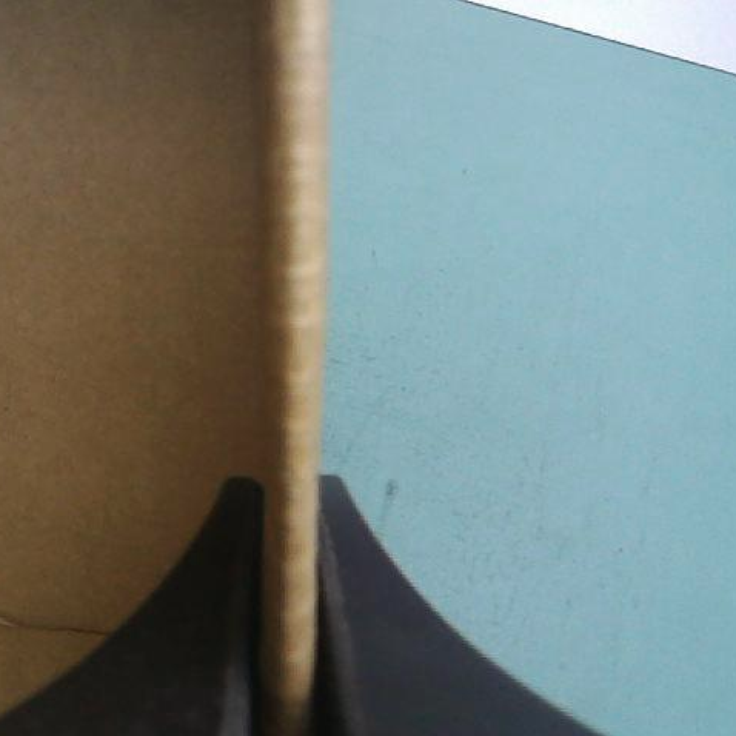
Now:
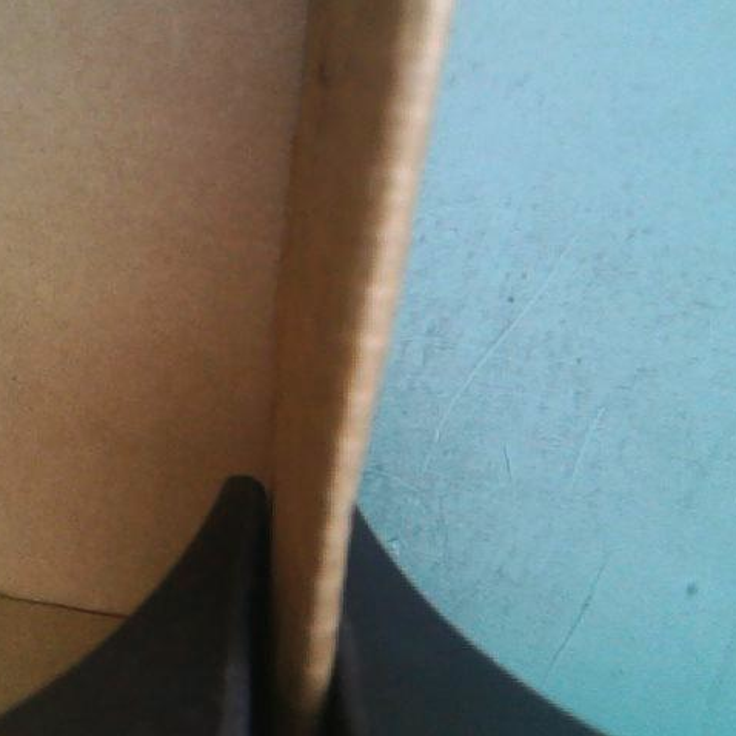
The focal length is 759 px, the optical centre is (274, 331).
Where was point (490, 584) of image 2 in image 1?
hidden
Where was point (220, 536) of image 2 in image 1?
on the gripper
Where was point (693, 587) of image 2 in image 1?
hidden
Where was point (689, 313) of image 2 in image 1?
[326, 366]
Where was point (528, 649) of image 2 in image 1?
hidden
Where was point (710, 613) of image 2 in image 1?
hidden
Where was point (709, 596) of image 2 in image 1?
hidden
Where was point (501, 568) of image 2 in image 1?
hidden
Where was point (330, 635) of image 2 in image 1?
on the gripper
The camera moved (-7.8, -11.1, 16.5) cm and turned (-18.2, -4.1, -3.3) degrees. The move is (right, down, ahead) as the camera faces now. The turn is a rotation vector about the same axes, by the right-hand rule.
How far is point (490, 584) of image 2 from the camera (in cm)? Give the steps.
Same point in image 1: hidden, so can't triangulate
Estimated depth ≈ 26.0 cm
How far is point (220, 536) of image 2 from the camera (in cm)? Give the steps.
Same point in image 1: it moves with the camera, so can't triangulate
Estimated depth ≈ 9.7 cm
